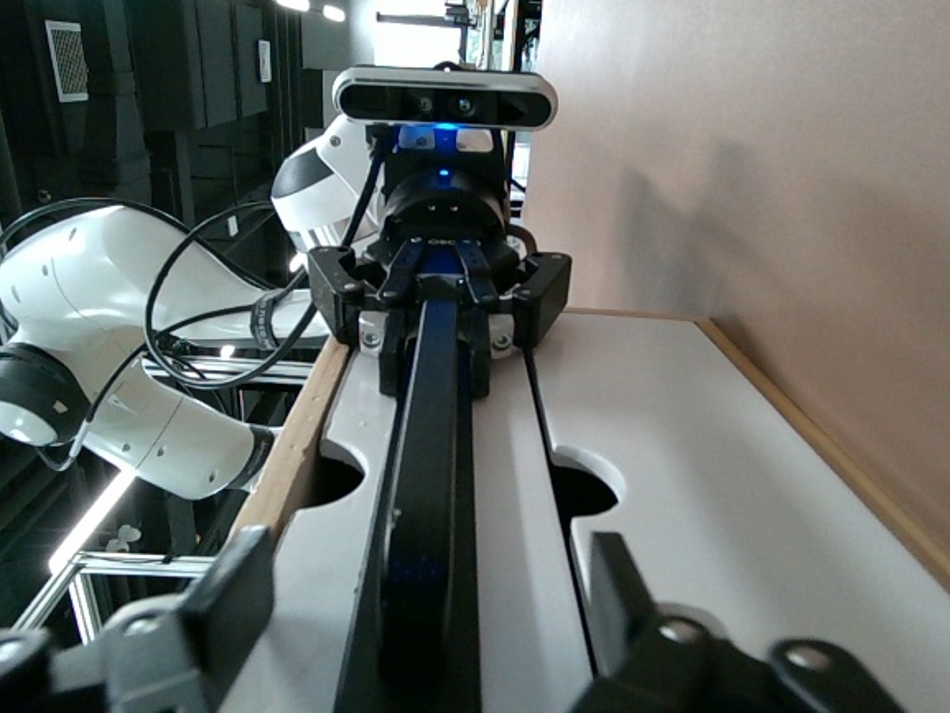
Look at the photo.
Robot, how far are your fingertips from the handle at x=427, y=484?
Answer:
2.9cm
